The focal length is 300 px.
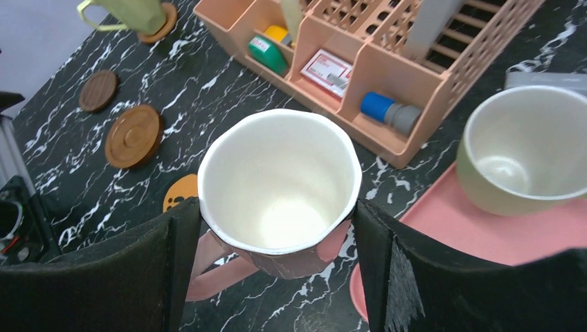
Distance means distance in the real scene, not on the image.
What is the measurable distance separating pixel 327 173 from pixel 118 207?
1.311 feet

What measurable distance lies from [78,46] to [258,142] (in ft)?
2.30

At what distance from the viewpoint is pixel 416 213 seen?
11.69 inches

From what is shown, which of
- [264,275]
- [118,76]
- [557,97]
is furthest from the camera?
[118,76]

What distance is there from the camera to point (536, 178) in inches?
10.15

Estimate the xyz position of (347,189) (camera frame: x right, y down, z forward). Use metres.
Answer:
(0.027, 0.010, 0.150)

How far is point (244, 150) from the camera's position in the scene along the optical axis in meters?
0.16

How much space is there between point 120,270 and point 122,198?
1.428 ft

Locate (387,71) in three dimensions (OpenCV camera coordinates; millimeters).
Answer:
(92, -96, 294)

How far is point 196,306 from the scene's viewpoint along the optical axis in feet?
1.15

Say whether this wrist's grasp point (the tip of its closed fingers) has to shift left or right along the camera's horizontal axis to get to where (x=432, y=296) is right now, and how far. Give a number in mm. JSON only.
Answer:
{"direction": "right", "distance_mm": 38}

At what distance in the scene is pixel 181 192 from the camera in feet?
1.35

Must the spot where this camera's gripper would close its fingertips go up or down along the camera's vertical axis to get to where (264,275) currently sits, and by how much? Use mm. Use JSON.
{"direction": "down", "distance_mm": 101}

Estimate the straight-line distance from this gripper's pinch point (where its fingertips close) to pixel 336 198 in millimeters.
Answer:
37

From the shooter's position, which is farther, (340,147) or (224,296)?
(224,296)

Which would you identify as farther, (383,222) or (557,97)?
(557,97)

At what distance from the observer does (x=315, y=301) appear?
0.31 meters

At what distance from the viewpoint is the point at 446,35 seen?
35.2cm

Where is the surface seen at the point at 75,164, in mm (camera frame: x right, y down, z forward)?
(-379, -7, 515)

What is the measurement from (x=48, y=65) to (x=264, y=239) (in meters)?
0.76

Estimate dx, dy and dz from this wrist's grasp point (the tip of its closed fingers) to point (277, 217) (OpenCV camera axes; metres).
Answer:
(-0.002, 0.012, 0.035)

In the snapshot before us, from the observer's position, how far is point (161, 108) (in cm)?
48.5

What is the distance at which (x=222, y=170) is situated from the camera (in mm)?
156

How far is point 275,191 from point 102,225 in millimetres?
384

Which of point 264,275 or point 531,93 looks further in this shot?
point 264,275

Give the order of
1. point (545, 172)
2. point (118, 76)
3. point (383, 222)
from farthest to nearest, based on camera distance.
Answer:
point (118, 76) > point (545, 172) > point (383, 222)

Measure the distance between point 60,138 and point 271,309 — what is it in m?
0.52
